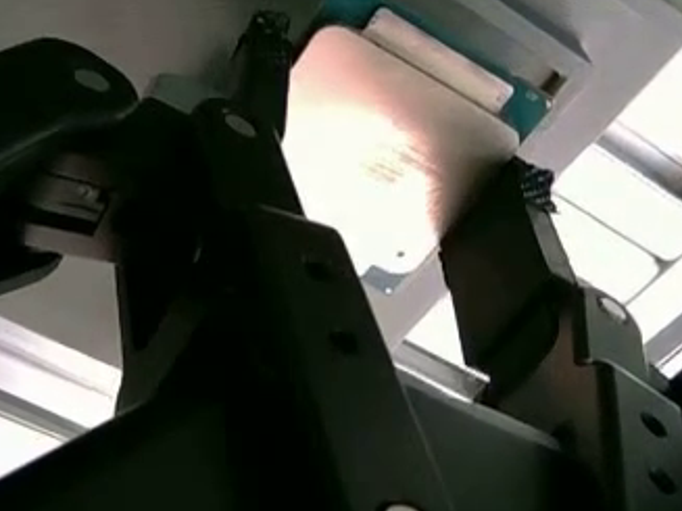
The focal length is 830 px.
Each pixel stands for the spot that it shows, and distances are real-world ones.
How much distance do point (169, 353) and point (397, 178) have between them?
66 mm

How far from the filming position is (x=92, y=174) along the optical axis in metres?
0.10

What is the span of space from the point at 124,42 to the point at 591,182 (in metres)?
0.11

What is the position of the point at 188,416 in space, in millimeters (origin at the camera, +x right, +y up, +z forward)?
(-14, -14, 76)

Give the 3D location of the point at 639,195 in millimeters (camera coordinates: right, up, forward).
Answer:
(70, 14, 194)

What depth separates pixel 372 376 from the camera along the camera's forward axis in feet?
0.26

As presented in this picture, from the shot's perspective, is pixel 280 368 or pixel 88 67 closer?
pixel 280 368

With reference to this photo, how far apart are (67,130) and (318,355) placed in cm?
4.4

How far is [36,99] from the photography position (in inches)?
3.80

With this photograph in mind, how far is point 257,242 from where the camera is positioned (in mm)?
86

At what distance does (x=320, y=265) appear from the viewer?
8.9 centimetres

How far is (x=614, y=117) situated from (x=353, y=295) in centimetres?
10.8

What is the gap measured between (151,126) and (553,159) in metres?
0.10

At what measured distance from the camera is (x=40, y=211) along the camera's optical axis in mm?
101

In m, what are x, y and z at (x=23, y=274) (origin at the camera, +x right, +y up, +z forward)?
(-0.040, -0.002, 0.103)

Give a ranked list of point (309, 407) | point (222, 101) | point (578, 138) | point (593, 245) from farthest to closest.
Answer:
point (593, 245), point (578, 138), point (222, 101), point (309, 407)

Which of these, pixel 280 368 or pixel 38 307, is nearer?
pixel 280 368

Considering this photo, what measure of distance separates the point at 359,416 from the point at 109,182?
1.93 inches

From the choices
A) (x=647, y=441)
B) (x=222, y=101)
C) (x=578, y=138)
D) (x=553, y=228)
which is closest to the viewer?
(x=647, y=441)

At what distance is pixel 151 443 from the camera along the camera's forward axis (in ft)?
0.23

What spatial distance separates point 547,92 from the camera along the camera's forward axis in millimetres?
157

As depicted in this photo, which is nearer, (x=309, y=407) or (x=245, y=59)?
(x=309, y=407)

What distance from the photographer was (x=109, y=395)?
0.24 metres
